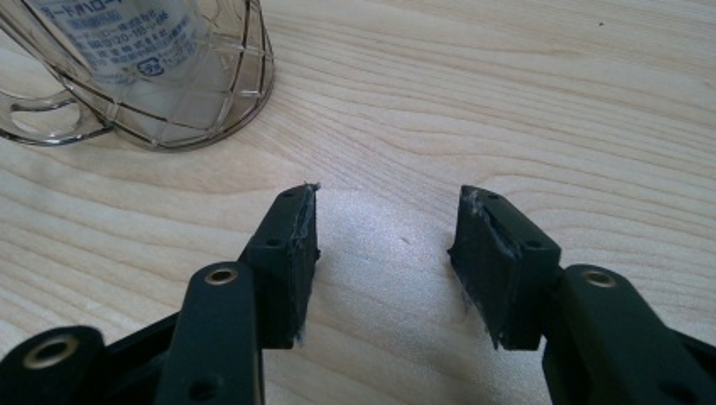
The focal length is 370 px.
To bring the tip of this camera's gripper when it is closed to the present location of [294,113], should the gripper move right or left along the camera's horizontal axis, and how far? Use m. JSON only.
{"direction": "left", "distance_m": 0.033}

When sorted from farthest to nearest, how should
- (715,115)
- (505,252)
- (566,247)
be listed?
(715,115) > (566,247) > (505,252)

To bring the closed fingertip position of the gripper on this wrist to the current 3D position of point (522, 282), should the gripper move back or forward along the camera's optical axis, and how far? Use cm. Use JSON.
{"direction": "back", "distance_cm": 4.5}

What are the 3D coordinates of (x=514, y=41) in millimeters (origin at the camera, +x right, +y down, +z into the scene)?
(67, -68, 155)

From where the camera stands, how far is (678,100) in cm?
13.3

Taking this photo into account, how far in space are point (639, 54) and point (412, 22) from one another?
9.3 cm

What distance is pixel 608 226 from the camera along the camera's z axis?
0.364ft

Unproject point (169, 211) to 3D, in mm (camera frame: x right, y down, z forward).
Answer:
(-64, 3, 124)

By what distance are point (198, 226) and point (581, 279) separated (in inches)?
4.23

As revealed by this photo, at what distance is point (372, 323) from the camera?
0.102 m

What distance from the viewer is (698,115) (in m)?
0.129

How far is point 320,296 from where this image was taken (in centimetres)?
10.6

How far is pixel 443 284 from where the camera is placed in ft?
0.347

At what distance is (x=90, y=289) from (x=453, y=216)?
11.5 cm

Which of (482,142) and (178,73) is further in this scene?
(482,142)

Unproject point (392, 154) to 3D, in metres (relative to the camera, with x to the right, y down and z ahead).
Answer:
(0.012, -0.017, 0.130)

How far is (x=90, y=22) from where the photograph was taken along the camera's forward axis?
88 millimetres

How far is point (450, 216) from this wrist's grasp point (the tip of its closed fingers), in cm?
2.1

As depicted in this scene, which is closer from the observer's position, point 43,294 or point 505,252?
point 505,252

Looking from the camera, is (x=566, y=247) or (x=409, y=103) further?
(x=409, y=103)

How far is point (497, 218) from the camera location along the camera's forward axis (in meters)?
0.076

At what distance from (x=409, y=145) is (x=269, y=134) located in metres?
0.052

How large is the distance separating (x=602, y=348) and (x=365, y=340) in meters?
0.061

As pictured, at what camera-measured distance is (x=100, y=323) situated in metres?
0.107

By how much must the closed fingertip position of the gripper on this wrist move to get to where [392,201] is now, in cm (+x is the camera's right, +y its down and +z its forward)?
(0.3, -0.7, 0.8)

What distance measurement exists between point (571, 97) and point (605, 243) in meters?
0.060

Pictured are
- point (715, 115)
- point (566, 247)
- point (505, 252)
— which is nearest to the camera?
point (505, 252)
